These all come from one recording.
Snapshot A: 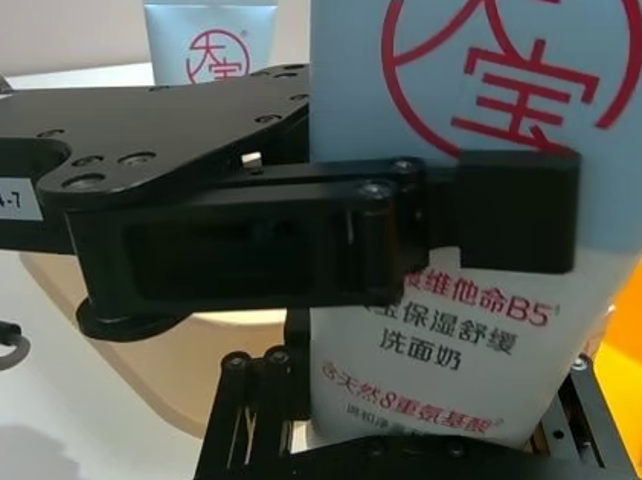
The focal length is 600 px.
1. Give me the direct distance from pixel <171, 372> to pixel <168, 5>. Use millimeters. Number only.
187
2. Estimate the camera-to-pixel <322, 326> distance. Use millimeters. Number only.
120
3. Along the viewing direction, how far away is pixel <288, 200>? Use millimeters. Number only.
90
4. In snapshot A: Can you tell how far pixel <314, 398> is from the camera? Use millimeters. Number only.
137
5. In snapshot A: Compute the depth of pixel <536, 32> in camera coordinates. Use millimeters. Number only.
75
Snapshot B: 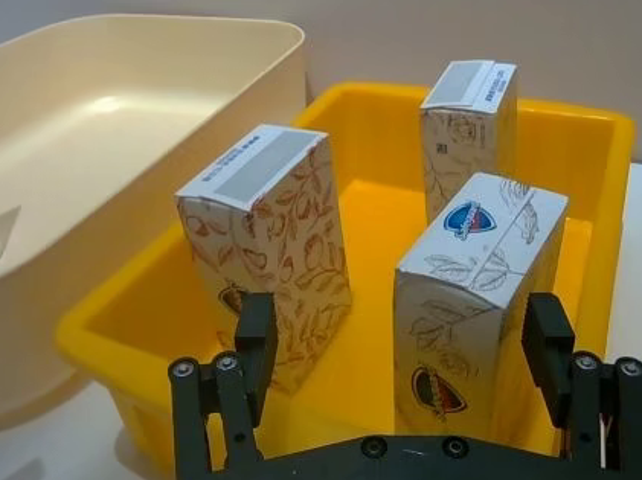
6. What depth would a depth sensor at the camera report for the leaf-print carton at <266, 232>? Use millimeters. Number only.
222
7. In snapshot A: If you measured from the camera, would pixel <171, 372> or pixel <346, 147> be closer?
pixel <346, 147>
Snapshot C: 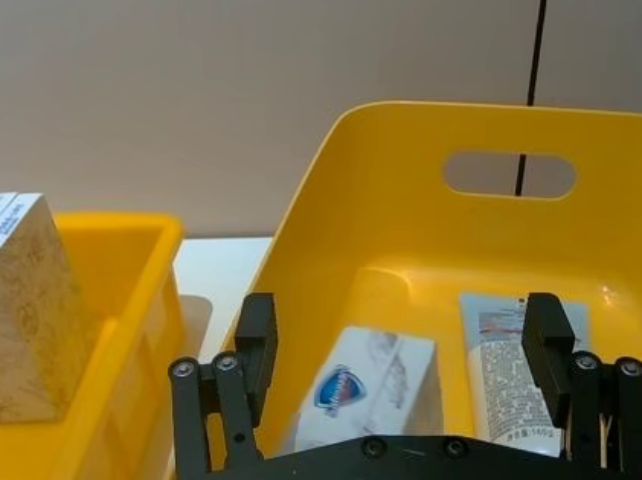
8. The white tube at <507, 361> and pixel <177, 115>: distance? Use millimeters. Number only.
257
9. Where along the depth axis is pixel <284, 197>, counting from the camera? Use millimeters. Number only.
435
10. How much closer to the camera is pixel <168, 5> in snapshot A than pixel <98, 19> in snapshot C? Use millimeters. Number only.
49
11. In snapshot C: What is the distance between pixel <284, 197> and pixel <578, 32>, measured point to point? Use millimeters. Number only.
226
